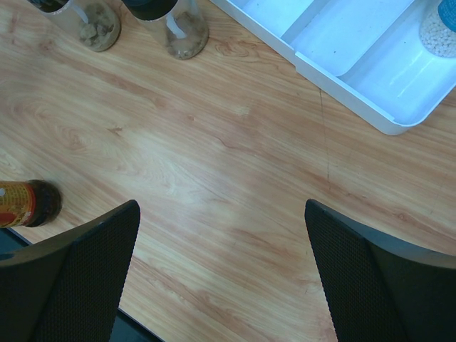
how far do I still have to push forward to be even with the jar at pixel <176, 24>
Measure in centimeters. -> Roughly 23.0 cm ahead of the tips.
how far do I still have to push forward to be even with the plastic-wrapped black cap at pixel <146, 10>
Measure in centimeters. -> Roughly 21.1 cm ahead of the tips.
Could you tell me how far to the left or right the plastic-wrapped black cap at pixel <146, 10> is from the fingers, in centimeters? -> About 7.6 cm to the left, I think.
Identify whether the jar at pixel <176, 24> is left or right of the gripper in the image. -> That's left.
